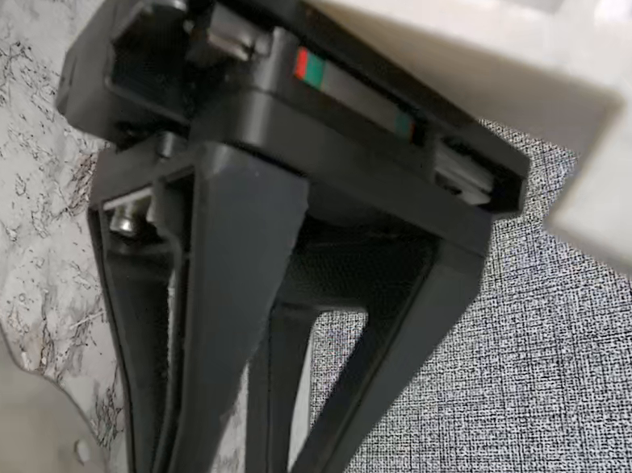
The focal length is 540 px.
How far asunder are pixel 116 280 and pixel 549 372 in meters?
0.609

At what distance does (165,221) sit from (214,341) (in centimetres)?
2.3

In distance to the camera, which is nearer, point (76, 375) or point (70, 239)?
point (76, 375)

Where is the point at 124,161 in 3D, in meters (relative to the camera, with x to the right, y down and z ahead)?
(-0.045, -0.016, 0.123)

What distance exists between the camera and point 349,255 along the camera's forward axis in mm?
140

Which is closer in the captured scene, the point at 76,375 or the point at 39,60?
the point at 76,375

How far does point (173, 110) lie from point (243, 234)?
29 mm

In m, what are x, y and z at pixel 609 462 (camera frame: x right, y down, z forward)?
(0.287, 0.215, 0.569)

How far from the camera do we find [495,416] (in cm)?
64.0

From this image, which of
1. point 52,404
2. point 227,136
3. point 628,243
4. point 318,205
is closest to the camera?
point 628,243

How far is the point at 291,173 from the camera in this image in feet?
0.315

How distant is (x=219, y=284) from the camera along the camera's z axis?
94 millimetres

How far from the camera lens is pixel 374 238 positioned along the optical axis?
0.437ft

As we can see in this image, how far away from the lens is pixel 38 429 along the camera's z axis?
0.361 metres

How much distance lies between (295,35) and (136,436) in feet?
0.277

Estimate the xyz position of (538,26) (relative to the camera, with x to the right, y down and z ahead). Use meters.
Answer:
(0.024, -0.022, 0.070)

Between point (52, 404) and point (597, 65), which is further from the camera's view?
point (52, 404)

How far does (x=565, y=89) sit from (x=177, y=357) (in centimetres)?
7.3

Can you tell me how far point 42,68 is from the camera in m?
0.454

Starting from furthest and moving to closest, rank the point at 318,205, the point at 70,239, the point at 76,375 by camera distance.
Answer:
the point at 70,239
the point at 76,375
the point at 318,205

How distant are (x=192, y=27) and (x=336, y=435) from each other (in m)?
0.083

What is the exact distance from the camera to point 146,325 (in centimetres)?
12.7

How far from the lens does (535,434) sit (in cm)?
61.2
